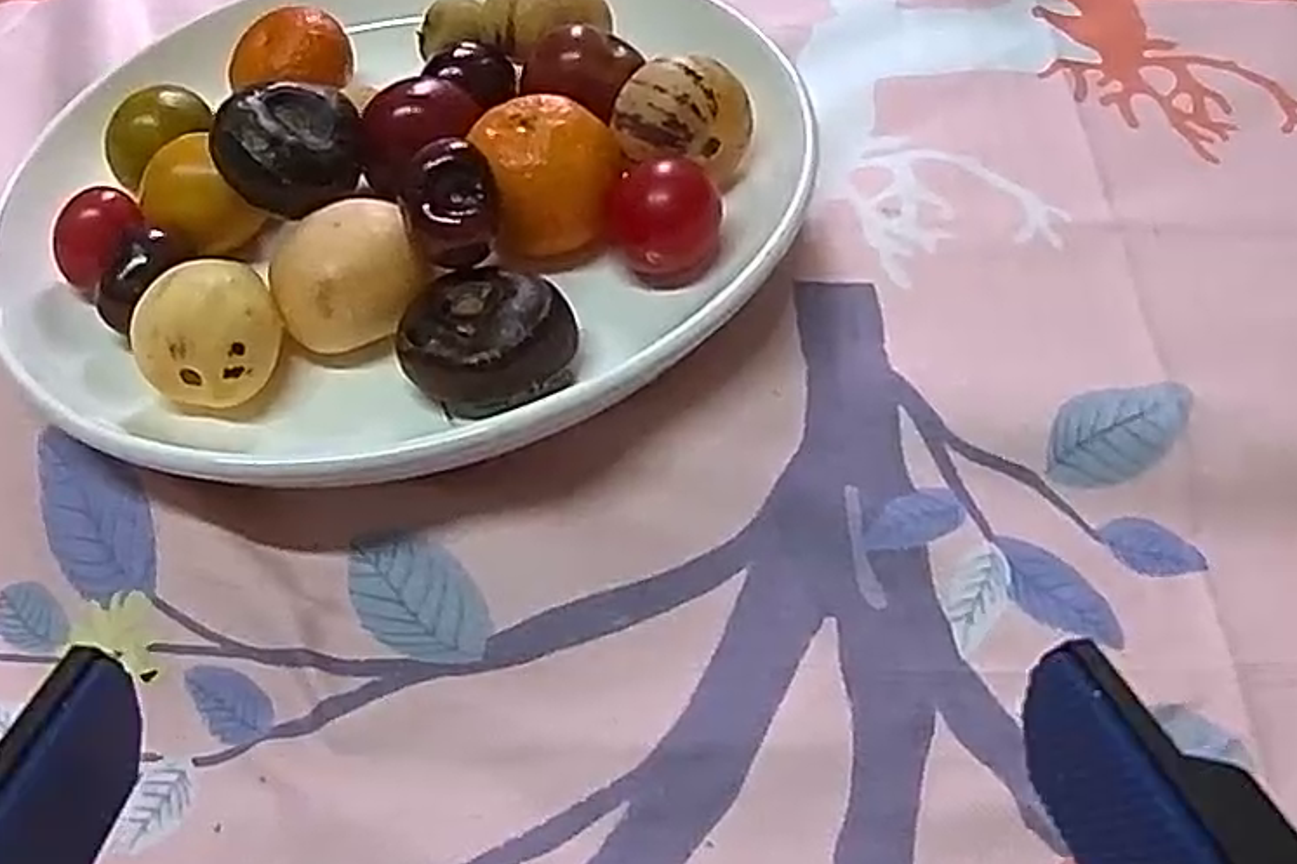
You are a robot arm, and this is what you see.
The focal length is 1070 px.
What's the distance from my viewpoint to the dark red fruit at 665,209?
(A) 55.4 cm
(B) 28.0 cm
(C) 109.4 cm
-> (B)
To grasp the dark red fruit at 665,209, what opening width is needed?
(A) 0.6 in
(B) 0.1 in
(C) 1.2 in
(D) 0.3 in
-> (C)
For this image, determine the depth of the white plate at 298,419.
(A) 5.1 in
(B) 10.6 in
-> (B)
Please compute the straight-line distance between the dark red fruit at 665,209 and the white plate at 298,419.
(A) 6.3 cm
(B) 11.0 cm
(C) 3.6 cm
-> (B)
